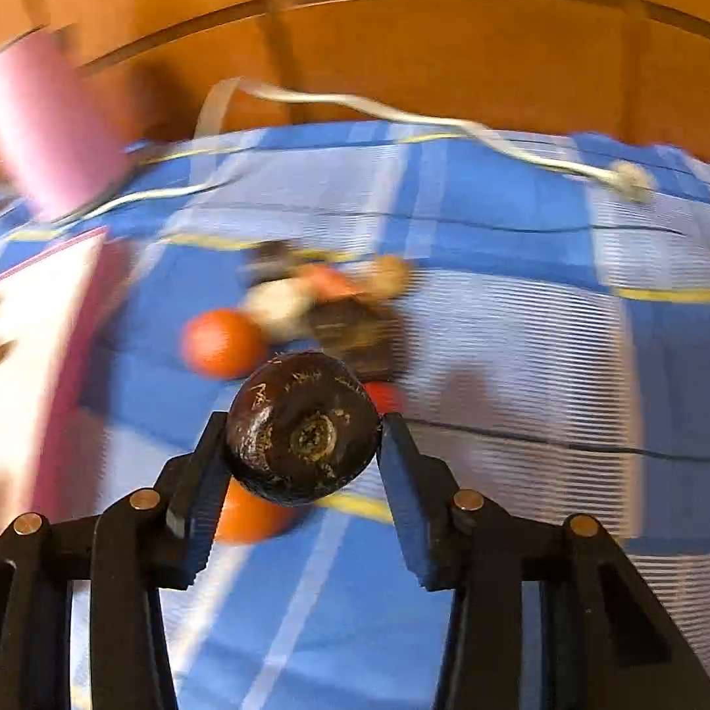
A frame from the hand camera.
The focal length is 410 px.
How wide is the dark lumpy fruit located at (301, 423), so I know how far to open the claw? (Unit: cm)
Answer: 4.3 cm.
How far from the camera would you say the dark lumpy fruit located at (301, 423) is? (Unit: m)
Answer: 0.101 m.
